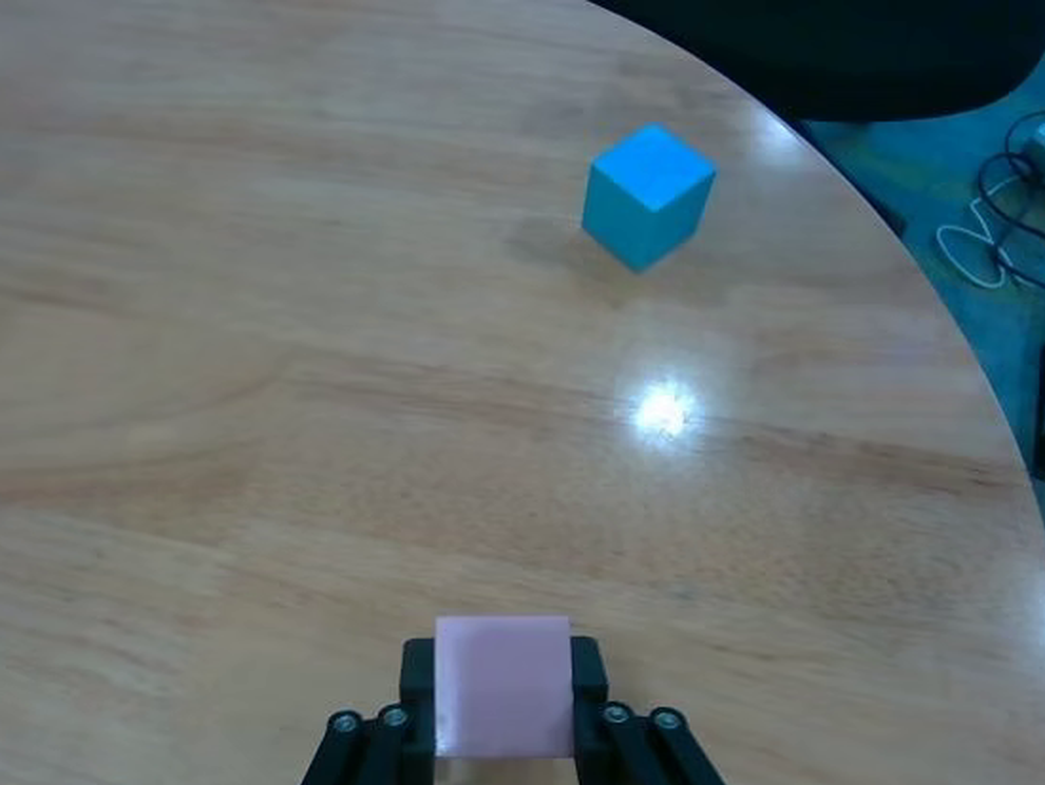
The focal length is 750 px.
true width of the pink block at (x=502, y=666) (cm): 2.9
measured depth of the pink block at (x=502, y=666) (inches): 6.4
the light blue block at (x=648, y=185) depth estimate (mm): 243
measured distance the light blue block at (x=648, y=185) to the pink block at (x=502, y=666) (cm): 16.6
